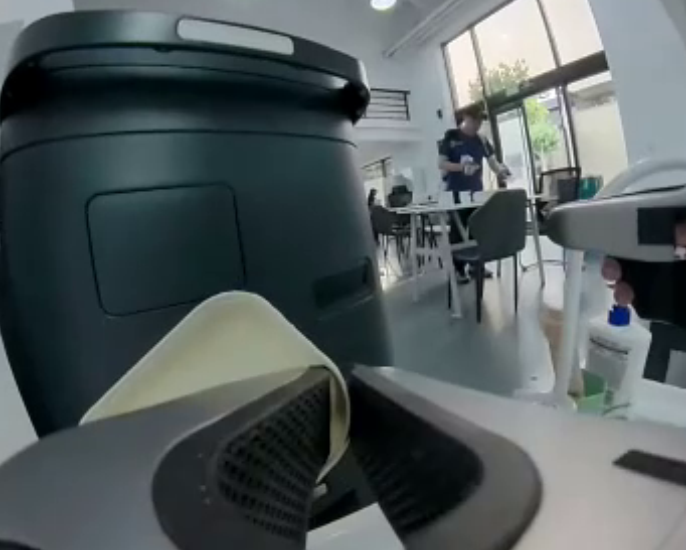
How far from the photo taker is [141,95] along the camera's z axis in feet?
0.806

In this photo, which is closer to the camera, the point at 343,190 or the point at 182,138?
the point at 182,138

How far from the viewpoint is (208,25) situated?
221 mm

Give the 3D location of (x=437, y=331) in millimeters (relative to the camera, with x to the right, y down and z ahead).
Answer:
(607, 373, 1951)

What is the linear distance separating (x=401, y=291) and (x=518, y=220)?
1458mm

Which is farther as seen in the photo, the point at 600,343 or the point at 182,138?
the point at 600,343

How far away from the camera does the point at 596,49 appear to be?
9.169 ft

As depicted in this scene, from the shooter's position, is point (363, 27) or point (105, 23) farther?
point (363, 27)

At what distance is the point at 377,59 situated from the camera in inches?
222.06

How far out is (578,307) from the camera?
267 mm

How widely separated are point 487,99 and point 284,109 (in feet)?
20.795

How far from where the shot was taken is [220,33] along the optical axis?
0.231 metres

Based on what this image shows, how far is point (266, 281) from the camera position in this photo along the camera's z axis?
36.0 centimetres

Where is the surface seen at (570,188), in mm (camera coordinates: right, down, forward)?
(2132, -724, 2384)

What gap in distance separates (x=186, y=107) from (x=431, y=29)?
7235 millimetres

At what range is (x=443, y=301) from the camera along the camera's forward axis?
245.7 centimetres

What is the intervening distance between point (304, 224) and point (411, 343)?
64.73 inches

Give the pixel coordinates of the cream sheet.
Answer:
(190, 351)
